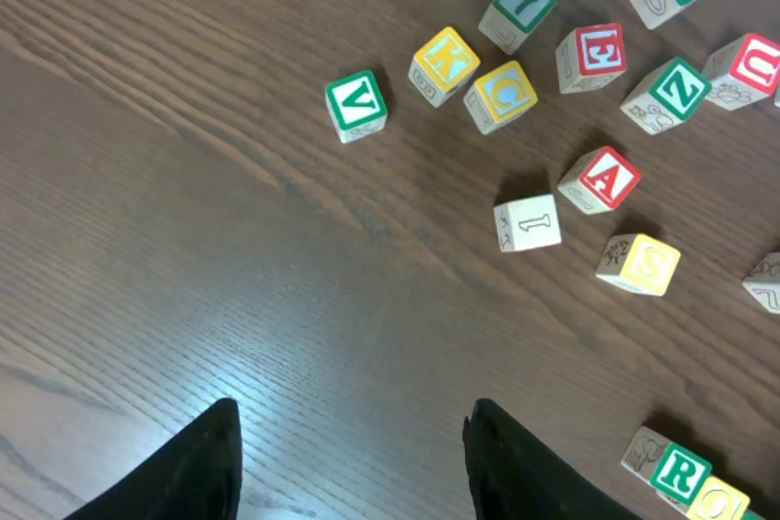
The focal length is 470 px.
forward gap from fingertips along the approach axis to the yellow cube located at [714, 500]:
11.9 cm
side shift to align with the block located at [444, 64]:
5.7 cm to the right
fingertip approach distance the block located at [444, 64]:
23.5 cm
the yellow-faced cube located at [640, 259] along-axis distance ahead of gripper:
18.3 cm
